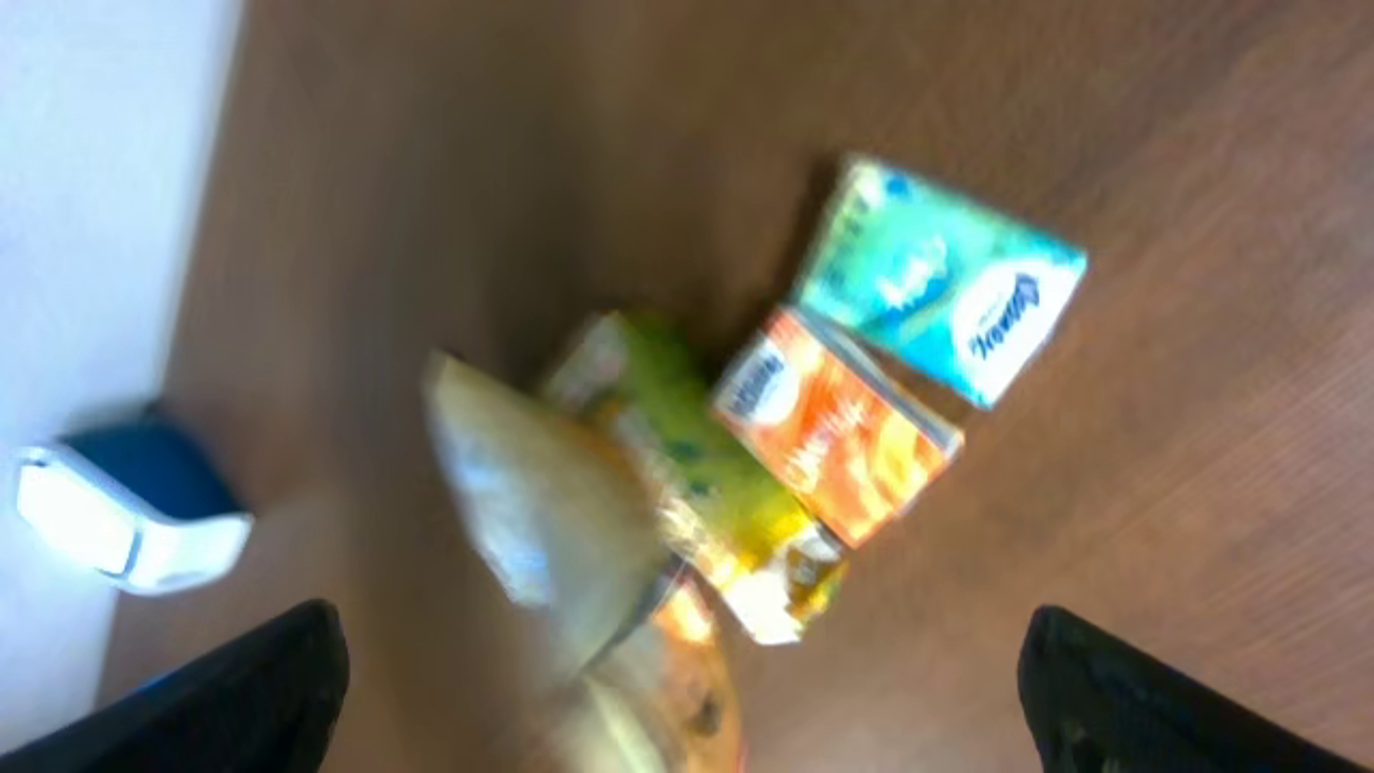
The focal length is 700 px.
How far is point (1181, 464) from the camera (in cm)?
21.5
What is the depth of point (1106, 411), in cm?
22.2
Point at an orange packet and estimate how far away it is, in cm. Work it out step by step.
Position in the image: (838, 430)
Edges: (743, 352), (913, 496)
Size in the image = √((913 - 743)² + (496 - 352)²) = 223 px
True size ≈ 7.6 cm
Depth = focal length · true size / size in the image = 700 · 7.6 / 223 = 23.9 cm
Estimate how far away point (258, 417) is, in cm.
48.3
